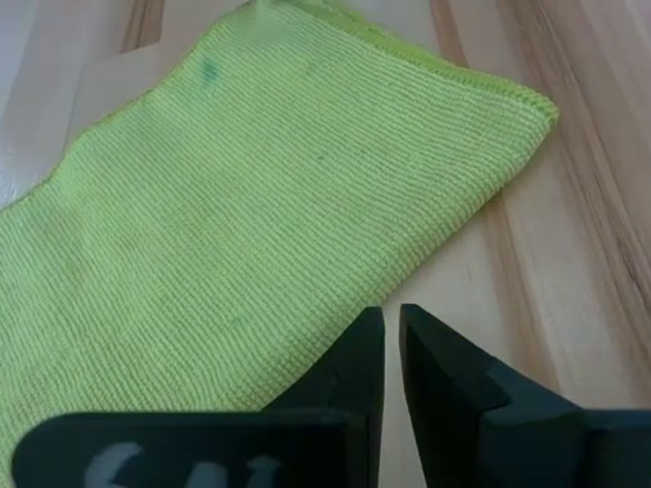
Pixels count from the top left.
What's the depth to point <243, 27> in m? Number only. 0.196
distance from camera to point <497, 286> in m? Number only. 0.123
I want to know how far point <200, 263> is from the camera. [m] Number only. 0.153
